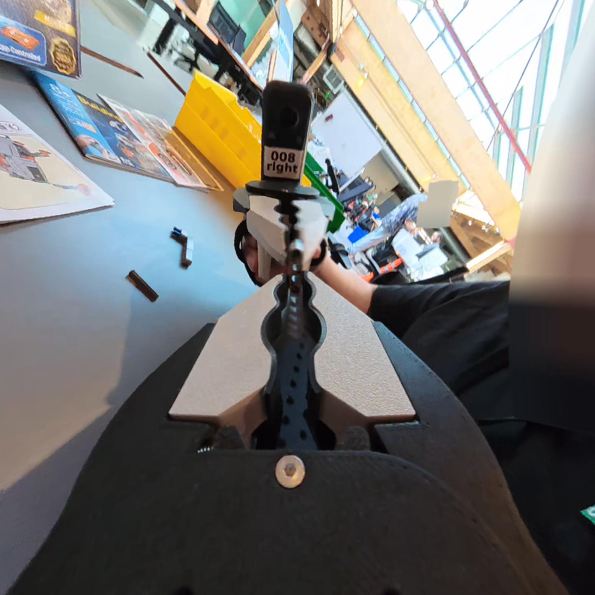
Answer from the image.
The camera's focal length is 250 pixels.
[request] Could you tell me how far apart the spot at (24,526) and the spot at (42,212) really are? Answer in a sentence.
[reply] My estimate is 20.5 cm.
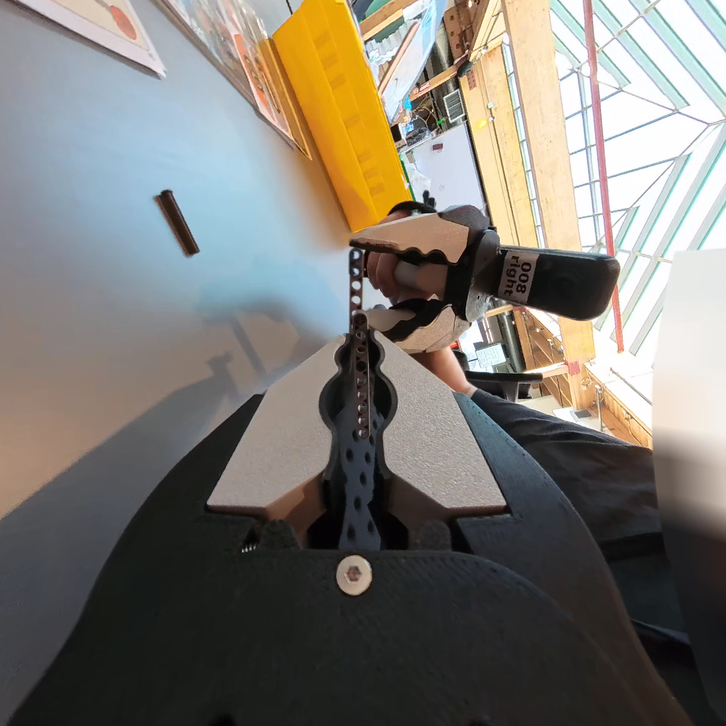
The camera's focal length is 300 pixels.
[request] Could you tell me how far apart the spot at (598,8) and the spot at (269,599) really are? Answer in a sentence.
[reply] My estimate is 810.0 cm.
